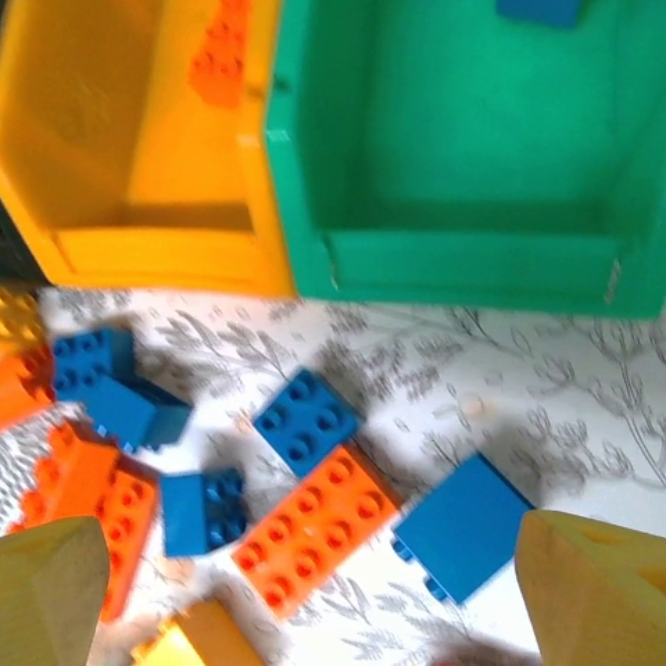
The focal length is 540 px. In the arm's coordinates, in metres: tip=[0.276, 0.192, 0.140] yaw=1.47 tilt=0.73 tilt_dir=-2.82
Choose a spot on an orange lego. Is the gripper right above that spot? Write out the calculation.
Orange lego: pixel (343, 502)
Spot straight below the gripper: (422, 488)
Offset right in the picture ≈ -0.027 m
Offset up in the picture ≈ -0.005 m
Picture right, in the arm's axes = (cos(yaw), sin(yaw)) = (cos(1.47), sin(1.47)) = (0.101, 0.995)
Picture up, in the arm's axes = (-sin(yaw), cos(yaw)) = (-0.995, 0.101)
Move = offset right × picture right + offset up × picture up = -0.027 × (0.101, 0.995) + (-0.005) × (-0.995, 0.101) = (0.002, -0.027) m
Target = tip + move = (0.276, 0.192) + (0.002, -0.027) = (0.278, 0.165) m
Length of the move = √(0.002² + (-0.027)²) = 0.027 m
Lined up (within 0.02 m)? 0.027 ≥ 0.02, so no
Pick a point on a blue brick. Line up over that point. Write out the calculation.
Blue brick: pixel (462, 527)
Spot straight below the gripper: (422, 488)
Offset right in the picture ≈ 0.017 m
Offset up in the picture ≈ -0.010 m
Picture right, in the arm's axes = (cos(yaw), sin(yaw)) = (cos(1.47), sin(1.47)) = (0.101, 0.995)
Picture up, in the arm's axes = (-sin(yaw), cos(yaw)) = (-0.995, 0.101)
Move = offset right × picture right + offset up × picture up = 0.017 × (0.101, 0.995) + (-0.010) × (-0.995, 0.101) = (0.012, 0.016) m
Target = tip + move = (0.276, 0.192) + (0.012, 0.016) = (0.288, 0.208) m
Length of the move = √(0.012² + 0.016²) = 0.02000 m
Lined up before moving (within 0.02 m)? 0.02000 ≥ 0.02, so no
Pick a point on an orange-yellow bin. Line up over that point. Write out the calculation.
Orange-yellow bin: pixel (132, 183)
Spot straight below the gripper: (422, 488)
Offset right in the picture ≈ -0.135 m
Offset up in the picture ≈ 0.149 m
Picture right, in the arm's axes = (cos(yaw), sin(yaw)) = (cos(1.47), sin(1.47)) = (0.101, 0.995)
Picture up, in the arm's axes = (-sin(yaw), cos(yaw)) = (-0.995, 0.101)
Move = offset right × picture right + offset up × picture up = -0.135 × (0.101, 0.995) + 0.149 × (-0.995, 0.101) = (-0.162, -0.119) m
Target = tip + move = (0.276, 0.192) + (-0.162, -0.119) = (0.114, 0.073) m
Length of the move = √((-0.162)² + (-0.119)²) = 0.201 m
Lined up before moving (within 0.02 m)? 0.201 ≥ 0.02, so no
